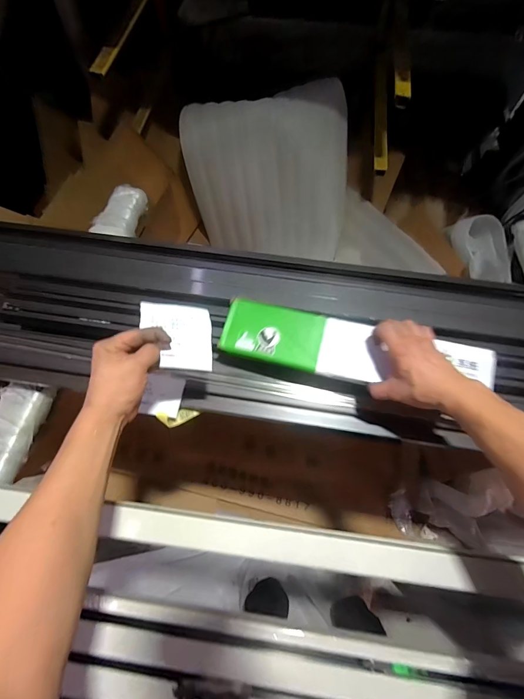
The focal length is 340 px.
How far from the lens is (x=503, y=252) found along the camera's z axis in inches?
40.86

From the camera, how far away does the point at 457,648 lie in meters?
1.083

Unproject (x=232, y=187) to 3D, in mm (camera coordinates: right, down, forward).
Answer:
(-113, -616, 1272)

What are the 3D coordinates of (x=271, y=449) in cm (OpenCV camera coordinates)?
(3.5, 39.0, 130.5)

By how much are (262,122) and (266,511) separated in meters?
1.348

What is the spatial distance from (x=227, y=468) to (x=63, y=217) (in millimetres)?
1042

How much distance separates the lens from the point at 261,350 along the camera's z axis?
549 mm

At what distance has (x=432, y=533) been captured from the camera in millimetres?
1275

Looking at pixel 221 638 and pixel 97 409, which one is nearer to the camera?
pixel 97 409

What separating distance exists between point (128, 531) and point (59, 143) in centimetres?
152.7

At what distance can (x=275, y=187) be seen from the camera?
1254 millimetres

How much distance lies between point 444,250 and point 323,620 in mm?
1349

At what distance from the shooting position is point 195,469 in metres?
1.238

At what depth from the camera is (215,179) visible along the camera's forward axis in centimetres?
125.9

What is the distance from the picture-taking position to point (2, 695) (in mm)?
220

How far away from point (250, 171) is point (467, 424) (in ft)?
3.816

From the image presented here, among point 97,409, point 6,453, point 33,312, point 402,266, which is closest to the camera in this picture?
point 97,409

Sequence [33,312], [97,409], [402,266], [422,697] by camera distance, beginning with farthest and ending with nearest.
1. [402,266]
2. [33,312]
3. [422,697]
4. [97,409]

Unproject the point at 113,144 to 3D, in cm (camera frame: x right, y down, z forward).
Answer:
(-54.2, -74.5, 121.9)

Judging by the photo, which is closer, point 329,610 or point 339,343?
point 339,343

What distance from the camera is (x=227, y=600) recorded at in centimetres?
112.2

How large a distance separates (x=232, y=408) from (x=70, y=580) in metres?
0.347

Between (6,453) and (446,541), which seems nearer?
(6,453)
